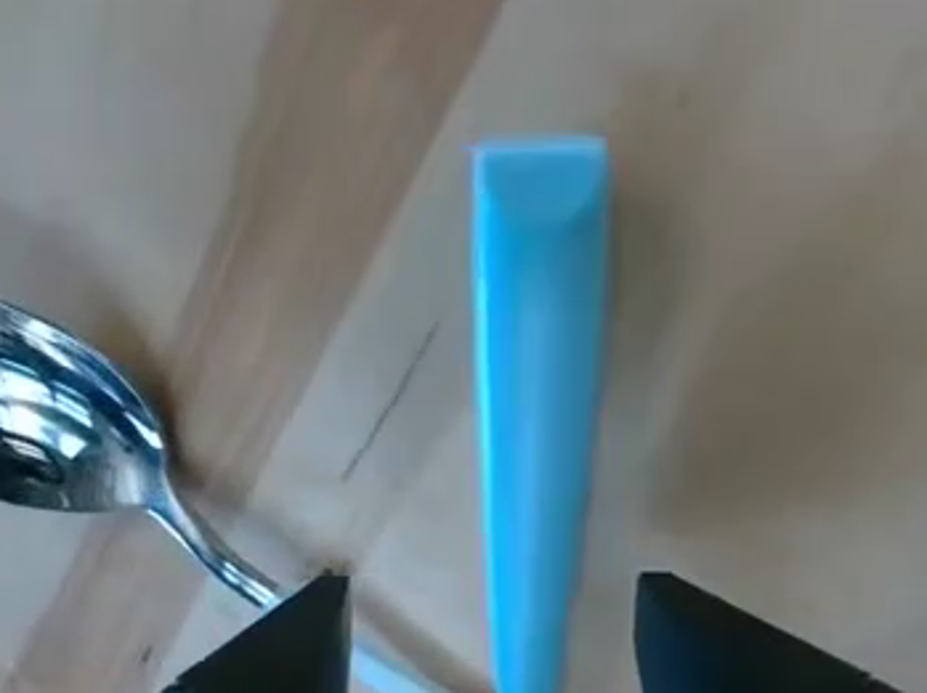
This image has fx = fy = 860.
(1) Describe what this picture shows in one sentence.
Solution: A shiny metal spoon and a long, tapering blue object lie on a wooden surface, with two dark gripper fingers at the bottom edge.
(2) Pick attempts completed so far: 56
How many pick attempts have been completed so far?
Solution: So far, 56 pick attempts have been completed.
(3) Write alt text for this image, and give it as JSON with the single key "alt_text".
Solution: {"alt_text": "Close-up from above of a shiny spoon and a tapering blue object on a wooden surface, with dark gripper fingers at the bottom"}
(4) Estimate how far the point seen at [529, 460] sits to the left or right of the gripper tips.
Solution: 0.003 m right, approximately.
(5) Relative to the claw's center line in the wrist camera, how far up or down is the point seen at [529, 460]?
Solution: Just 0.021 m up.
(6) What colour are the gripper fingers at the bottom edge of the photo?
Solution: Black
(7) What's the z-distance of the point seen at [529, 460] from the camera?
Solution: I'd estimate 0.104 m.
